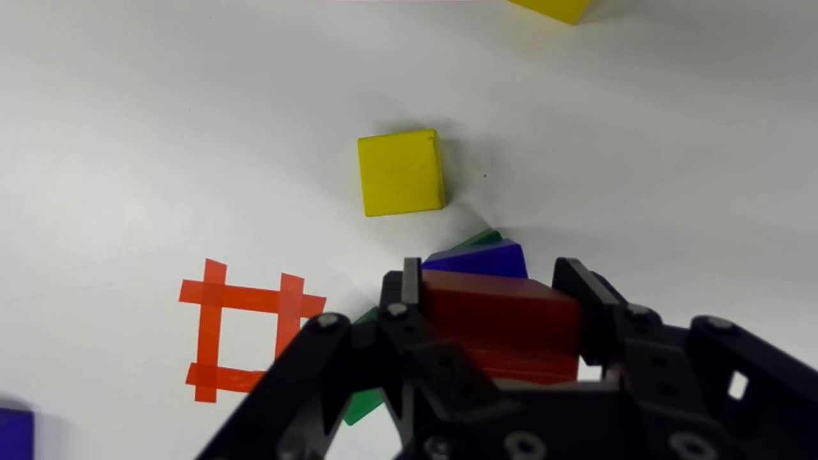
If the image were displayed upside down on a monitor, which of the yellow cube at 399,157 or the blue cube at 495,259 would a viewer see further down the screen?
the yellow cube
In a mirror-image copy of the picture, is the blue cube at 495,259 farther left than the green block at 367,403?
yes
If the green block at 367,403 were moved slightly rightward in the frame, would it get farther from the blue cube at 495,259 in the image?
no
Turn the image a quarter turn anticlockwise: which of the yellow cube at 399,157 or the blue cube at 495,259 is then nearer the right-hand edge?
the blue cube
